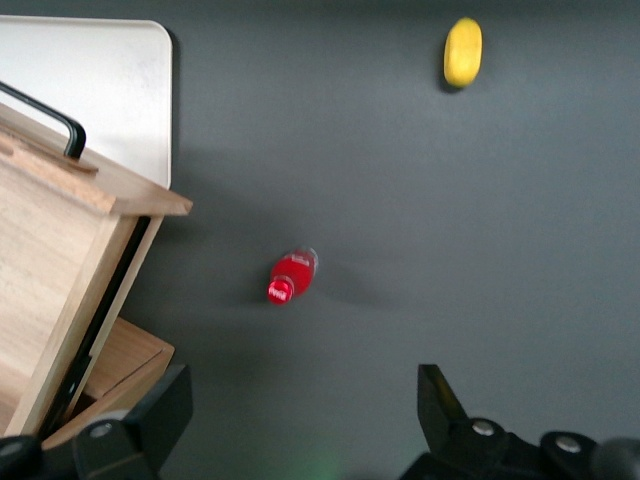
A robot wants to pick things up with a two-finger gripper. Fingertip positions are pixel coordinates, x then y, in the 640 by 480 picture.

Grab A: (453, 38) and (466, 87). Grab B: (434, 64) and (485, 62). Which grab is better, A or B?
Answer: B

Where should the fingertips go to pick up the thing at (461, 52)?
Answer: [[436, 55], [483, 54]]

